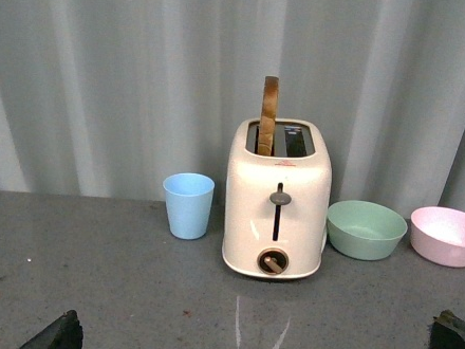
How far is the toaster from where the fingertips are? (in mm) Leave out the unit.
398
